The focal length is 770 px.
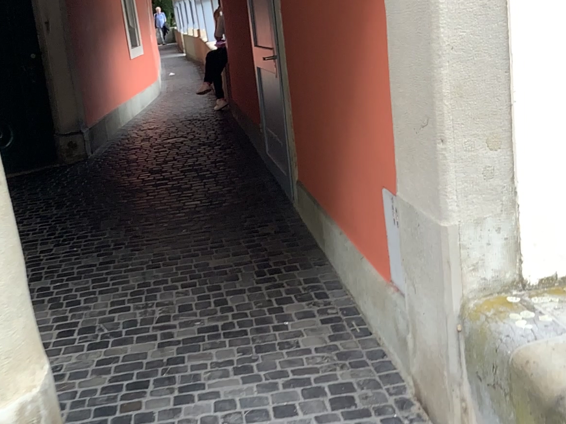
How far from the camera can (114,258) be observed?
4.62 metres

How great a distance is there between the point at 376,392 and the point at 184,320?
114 cm

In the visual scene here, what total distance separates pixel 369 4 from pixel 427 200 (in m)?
0.82

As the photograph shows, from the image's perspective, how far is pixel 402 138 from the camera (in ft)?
8.11

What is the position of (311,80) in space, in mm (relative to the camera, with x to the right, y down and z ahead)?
(152, -717, 4217)

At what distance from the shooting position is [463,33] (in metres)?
2.17

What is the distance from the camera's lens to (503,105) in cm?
226

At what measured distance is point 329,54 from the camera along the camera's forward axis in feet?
12.0

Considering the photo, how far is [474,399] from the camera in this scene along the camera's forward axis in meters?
2.30

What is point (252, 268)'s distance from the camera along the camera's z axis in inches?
167

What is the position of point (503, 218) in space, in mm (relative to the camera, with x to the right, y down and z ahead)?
(661, 18, 2362)

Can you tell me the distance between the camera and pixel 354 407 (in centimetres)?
282

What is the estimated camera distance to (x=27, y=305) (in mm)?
2317

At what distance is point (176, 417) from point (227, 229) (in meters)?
2.19

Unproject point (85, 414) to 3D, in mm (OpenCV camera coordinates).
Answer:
(-750, 770, 2927)

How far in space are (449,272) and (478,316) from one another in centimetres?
18
